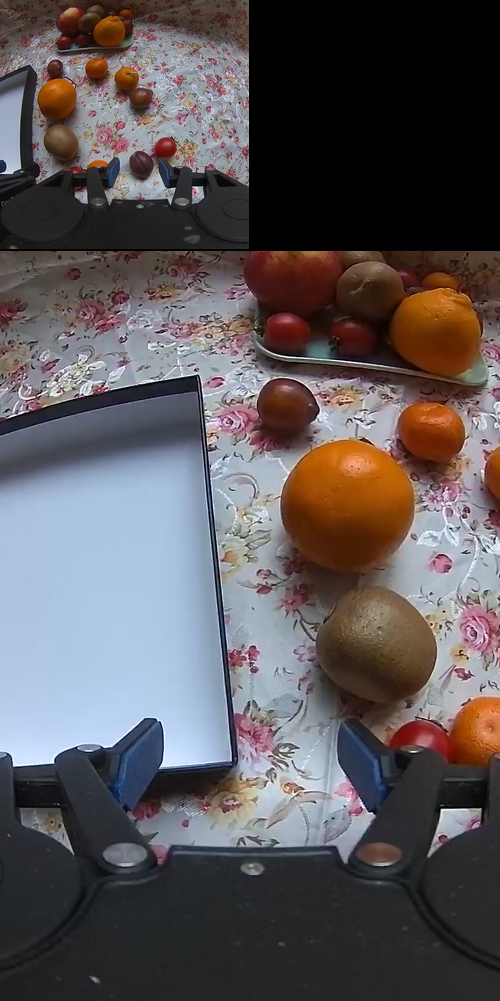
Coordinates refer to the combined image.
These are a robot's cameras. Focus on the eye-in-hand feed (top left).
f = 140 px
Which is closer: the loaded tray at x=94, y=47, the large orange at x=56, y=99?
The large orange

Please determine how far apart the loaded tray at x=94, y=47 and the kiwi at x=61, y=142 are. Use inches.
8.4 inches

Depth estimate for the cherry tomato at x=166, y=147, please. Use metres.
0.205 metres

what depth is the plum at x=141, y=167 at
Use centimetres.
19.1 centimetres

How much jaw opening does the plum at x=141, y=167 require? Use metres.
0.038 metres

